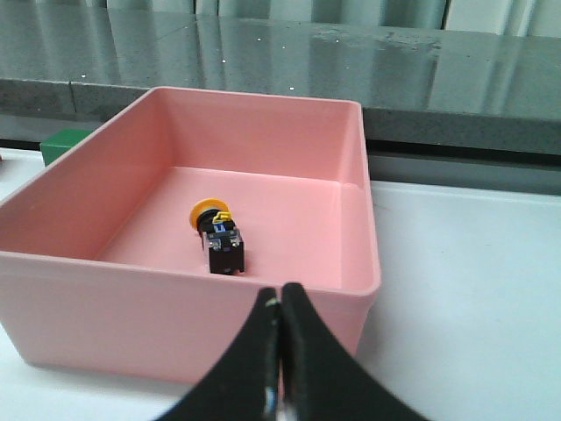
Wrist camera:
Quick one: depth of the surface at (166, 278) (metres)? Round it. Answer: 0.23 m
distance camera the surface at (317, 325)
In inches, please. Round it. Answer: 4 in
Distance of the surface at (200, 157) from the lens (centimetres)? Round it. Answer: 54 cm
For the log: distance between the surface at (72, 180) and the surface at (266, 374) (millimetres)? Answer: 320 mm
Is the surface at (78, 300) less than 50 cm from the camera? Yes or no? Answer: Yes
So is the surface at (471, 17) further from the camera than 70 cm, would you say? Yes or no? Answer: Yes
